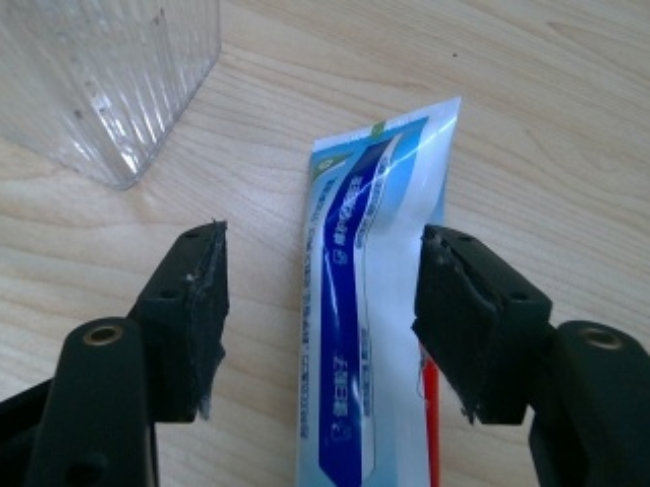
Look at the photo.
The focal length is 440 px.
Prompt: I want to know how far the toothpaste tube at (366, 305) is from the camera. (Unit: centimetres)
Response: That's 11.3cm.

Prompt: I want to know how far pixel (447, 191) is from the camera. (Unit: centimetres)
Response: That's 17.8cm.

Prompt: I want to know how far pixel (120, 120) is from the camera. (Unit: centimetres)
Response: That's 12.9cm.

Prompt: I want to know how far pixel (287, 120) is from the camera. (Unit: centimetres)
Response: That's 17.7cm.

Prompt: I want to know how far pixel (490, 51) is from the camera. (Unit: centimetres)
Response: That's 20.3cm.

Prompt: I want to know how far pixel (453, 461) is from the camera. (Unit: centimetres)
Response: That's 14.8cm.

